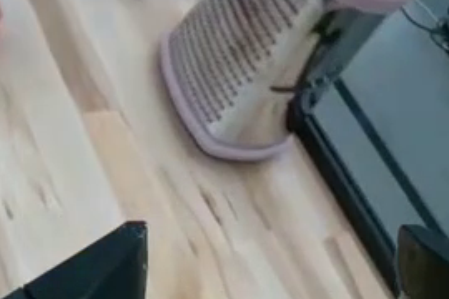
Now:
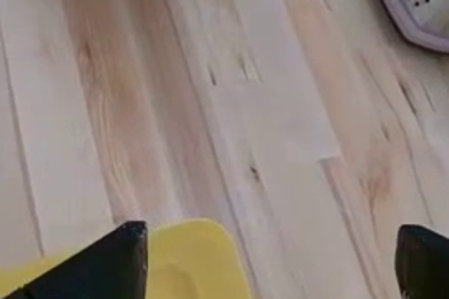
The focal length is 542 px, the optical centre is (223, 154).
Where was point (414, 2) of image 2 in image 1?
[209, 118]
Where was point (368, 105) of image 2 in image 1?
[173, 220]
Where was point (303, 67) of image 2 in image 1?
[106, 189]
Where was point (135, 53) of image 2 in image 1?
out of view
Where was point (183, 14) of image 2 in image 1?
out of view
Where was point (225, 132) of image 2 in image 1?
[23, 269]
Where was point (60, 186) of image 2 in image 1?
out of view
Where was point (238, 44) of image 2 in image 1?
[36, 172]
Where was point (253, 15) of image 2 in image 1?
[51, 141]
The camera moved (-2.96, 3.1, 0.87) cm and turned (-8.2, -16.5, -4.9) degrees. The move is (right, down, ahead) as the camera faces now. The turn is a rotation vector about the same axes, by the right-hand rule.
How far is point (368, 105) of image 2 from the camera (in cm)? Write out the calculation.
Match in image 1: (173, 220)
Lens distortion: small
Corrected for the turn = (173, 220) rotated by (8.2, 16.5, 4.9) degrees = (328, 144)
Shift in x = 328 - 368 = -40 px
Pixels from centre = 328 - 223 = 105 px
Depth = (focal length · move right - pixels from centre · move ahead) / shift = (542 · (-2.96) - 105 · 0.87) / (-40) = (-1604.32 - 91.35) / (-40) = -1695.67 / (-40) = 42.4 cm
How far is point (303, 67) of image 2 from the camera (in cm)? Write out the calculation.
Match in image 1: (106, 189)
Lens distortion: small
Corrected for the turn = (106, 189) rotated by (8.2, 16.5, 4.9) degrees = (265, 108)
Shift in y = 108 - 67 = 41 px
Pixels from centre = 108 - 154 = -46 px
Depth = (focal length · move down - pixels from centre · move ahead) / shift = (542 · 3.1 - (-46) · 0.87) / 41 = (1680.2 - (-40.02)) / 41 = 1720.22 / 41 = 42.0 cm
